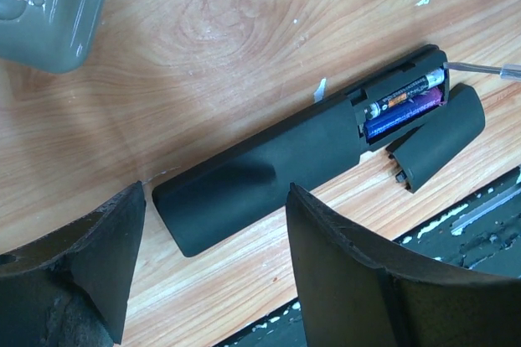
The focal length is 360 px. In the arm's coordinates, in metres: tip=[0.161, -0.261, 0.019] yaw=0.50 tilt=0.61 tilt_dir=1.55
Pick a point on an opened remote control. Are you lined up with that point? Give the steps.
Opened remote control: at (259, 176)
Spot straight below the gripper: (213, 190)
Error right in the image ≈ 0.021 m
Error up in the image ≈ 0.005 m
Image right, in the arm's axes = (cos(yaw), sin(yaw)) = (cos(0.50), sin(0.50)) = (0.878, 0.479)
Image up, in the arm's axes = (-sin(yaw), cos(yaw)) = (-0.479, 0.878)
Move = error right × image right + error up × image up = 0.021 × (0.878, 0.479) + 0.005 × (-0.479, 0.878) = (0.016, 0.014) m
Target = tip + move = (0.161, -0.261) + (0.016, 0.014) = (0.177, -0.247) m
Distance to move = √(0.016² + 0.014²) = 0.021 m
Lined up (within 0.02 m)? 0.021 ≥ 0.02, so no
